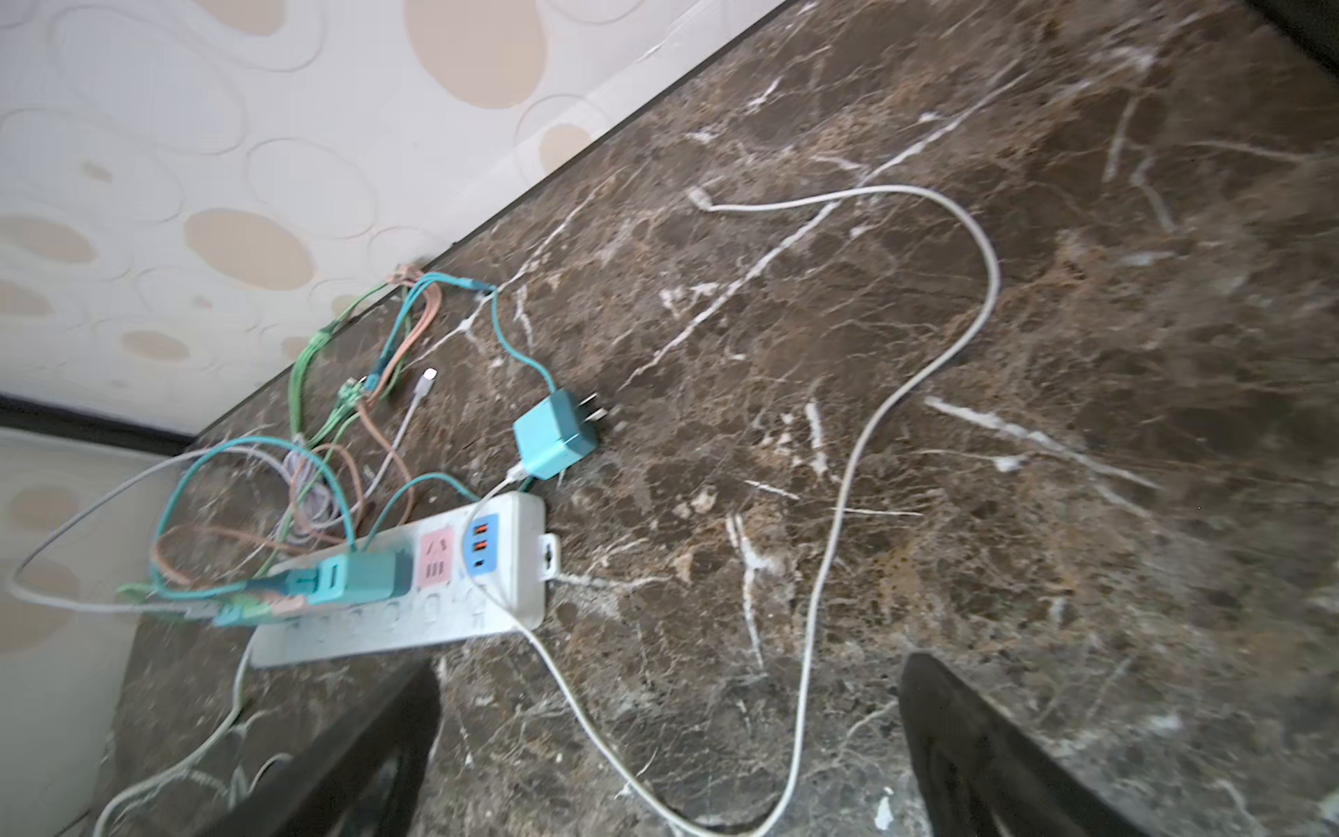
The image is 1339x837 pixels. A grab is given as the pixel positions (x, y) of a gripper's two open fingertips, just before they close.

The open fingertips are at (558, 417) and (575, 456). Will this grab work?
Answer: No

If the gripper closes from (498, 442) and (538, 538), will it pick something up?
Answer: No

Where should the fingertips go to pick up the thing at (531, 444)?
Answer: [[531, 403], [568, 504]]

